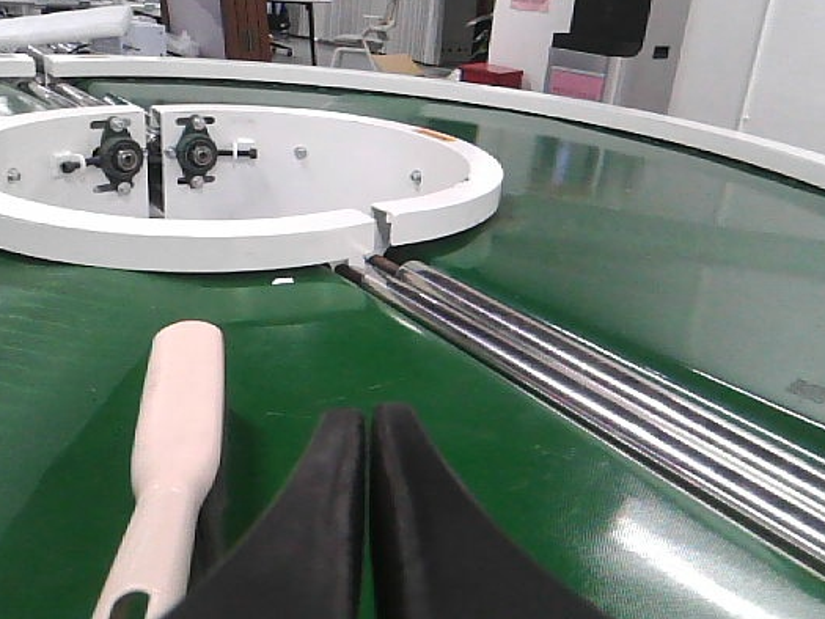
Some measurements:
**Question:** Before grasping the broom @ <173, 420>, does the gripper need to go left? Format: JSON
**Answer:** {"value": true}

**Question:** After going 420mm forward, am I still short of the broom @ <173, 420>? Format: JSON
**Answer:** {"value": false}

